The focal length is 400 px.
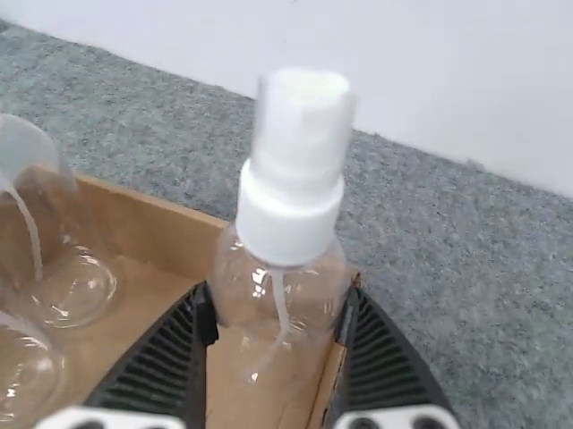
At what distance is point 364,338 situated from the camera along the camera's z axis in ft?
0.341

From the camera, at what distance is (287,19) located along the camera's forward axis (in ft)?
0.852

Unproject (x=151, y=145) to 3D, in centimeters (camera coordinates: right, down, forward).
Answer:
(-9.5, -4.7, 26.8)

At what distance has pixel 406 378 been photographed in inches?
3.45

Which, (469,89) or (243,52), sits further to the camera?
(243,52)

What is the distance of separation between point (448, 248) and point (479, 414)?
9.0cm

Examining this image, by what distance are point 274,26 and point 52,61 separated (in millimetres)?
181

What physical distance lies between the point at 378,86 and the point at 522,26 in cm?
8.7

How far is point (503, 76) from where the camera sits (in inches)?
9.47

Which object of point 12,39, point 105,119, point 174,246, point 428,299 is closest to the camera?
point 174,246

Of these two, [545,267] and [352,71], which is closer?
[545,267]

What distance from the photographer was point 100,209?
18.3cm

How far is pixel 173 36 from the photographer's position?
296 millimetres

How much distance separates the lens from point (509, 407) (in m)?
0.186

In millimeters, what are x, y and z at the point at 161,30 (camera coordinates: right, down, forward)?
(-98, -135, 297)

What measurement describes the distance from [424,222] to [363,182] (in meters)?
0.047

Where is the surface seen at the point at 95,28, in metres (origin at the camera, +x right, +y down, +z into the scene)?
(-0.156, -0.146, 0.315)

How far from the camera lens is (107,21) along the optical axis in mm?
306

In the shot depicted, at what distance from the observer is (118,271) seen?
0.668 ft

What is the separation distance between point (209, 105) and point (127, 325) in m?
0.174

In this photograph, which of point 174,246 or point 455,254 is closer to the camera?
point 174,246

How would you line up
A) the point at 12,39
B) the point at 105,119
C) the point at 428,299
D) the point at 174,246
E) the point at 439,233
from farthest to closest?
the point at 12,39 → the point at 105,119 → the point at 439,233 → the point at 428,299 → the point at 174,246

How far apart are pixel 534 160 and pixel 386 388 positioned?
0.798 ft
